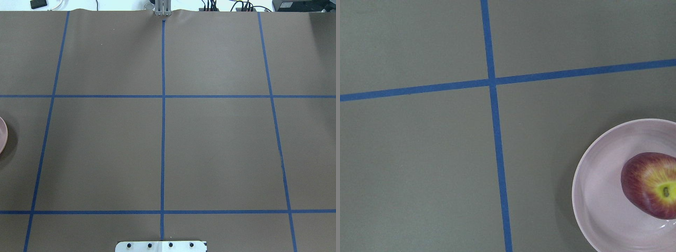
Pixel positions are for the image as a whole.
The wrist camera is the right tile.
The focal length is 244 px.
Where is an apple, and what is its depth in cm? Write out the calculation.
Location: (650, 184)
Endpoints: (648, 152), (648, 213)
Size in pixels = 213 - 152 = 61 px
Actual size ≈ 7.2 cm
Depth = focal length * actual size / size in pixels = 244 * 7.2 / 61 = 28.8 cm
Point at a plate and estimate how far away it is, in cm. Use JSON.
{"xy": [597, 202], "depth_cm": 34.2}
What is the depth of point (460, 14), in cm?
35.3
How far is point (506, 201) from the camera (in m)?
0.36
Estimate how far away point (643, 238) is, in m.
0.34
